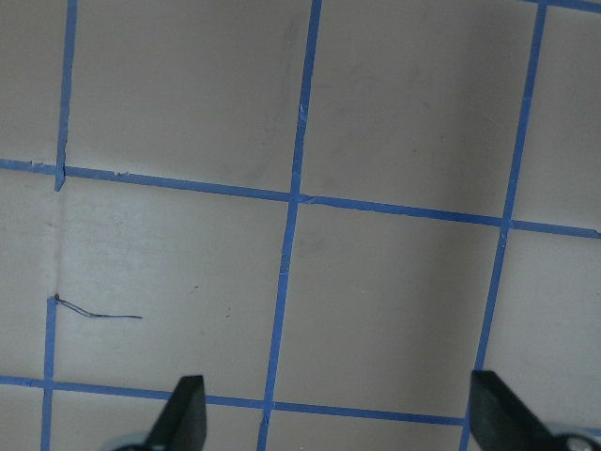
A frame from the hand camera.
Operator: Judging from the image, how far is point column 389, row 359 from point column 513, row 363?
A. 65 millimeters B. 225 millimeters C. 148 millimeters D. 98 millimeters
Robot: C
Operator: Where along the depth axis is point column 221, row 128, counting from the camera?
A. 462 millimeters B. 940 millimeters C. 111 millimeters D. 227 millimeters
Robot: A
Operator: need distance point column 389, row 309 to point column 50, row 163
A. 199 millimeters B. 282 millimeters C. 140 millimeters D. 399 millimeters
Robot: D
